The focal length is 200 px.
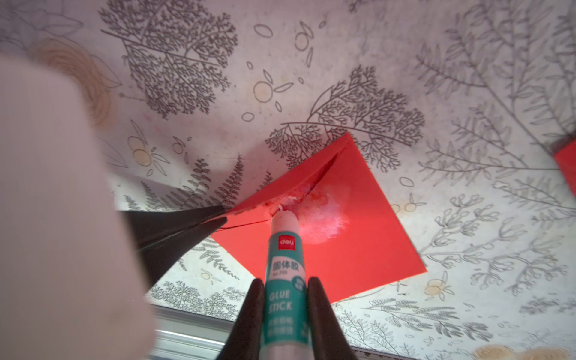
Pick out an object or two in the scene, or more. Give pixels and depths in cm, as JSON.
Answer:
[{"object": "floral table cover", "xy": [467, 93], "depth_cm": 9.3}, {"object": "envelope", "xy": [358, 249], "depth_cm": 14.4}, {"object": "glue stick", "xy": [282, 249], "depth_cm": 9.2}]

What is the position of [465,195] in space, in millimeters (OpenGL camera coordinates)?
(106, -10, -118)

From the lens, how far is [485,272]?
0.15 meters

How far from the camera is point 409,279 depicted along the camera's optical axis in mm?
158

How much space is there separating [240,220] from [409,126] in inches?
4.35

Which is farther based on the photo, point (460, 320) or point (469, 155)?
point (460, 320)

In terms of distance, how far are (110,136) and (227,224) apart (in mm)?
78

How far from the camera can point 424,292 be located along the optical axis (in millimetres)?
162

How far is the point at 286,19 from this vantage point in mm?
81

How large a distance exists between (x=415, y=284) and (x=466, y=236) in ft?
0.17

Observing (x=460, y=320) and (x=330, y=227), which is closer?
(x=330, y=227)

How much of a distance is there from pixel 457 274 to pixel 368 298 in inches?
2.68

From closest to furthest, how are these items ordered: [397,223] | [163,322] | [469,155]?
[469,155], [397,223], [163,322]

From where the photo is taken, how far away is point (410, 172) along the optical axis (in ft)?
0.37

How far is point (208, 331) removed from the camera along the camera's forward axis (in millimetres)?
218

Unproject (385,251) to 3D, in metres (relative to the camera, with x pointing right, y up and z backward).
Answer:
(0.072, -0.050, -0.144)

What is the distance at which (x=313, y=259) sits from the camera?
148mm

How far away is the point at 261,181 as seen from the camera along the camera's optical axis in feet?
0.39
